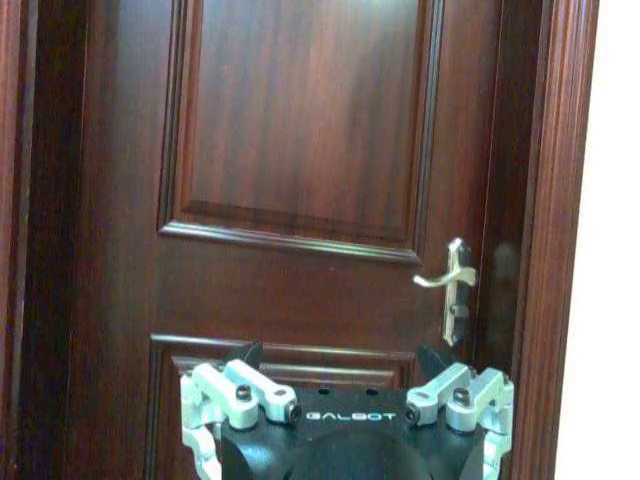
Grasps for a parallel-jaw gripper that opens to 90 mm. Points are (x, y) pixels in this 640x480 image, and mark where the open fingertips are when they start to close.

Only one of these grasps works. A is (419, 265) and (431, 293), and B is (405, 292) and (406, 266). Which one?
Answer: A

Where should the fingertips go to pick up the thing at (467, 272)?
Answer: [[436, 265], [436, 290]]

